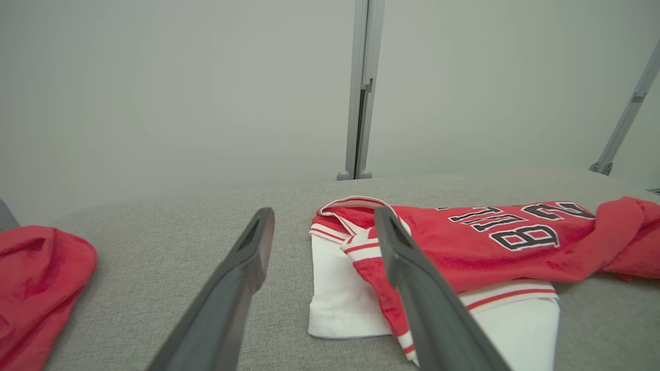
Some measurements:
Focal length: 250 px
* **depth of the surface at (105, 173):** 25.2 inches.
* **lens-to-surface at (497, 218) distance:** 10.3 inches.
* **d_depth(the surface at (391, 133), the surface at (340, 16)):** 6.5 inches.
* **camera range to the surface at (164, 89):** 22.9 inches.
* **the surface at (416, 194) depth (from camera):** 15.7 inches.
* **point-to-point distance the surface at (497, 218)–the surface at (164, 89):** 27.9 inches.
